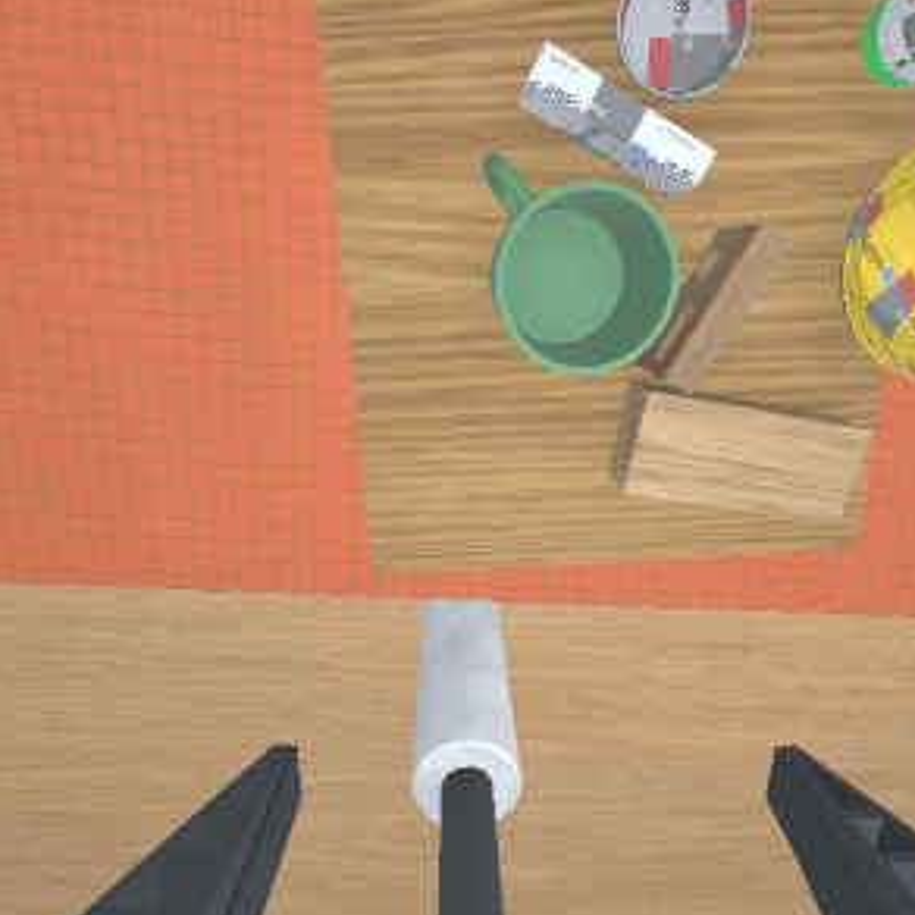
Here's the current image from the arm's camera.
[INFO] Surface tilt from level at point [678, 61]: 0 degrees
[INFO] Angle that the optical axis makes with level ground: 74 degrees
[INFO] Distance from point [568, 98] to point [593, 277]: 0.110m
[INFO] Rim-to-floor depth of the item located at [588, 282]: 0.094m
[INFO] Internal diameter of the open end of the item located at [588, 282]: 0.088m
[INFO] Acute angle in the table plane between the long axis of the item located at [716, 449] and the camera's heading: 78 degrees
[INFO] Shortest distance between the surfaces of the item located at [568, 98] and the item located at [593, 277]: 0.028m
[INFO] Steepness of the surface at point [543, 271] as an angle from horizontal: 0 degrees
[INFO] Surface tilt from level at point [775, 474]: 0 degrees
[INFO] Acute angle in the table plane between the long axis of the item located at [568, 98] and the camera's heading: 61 degrees
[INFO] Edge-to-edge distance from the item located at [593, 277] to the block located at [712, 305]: 0.028m
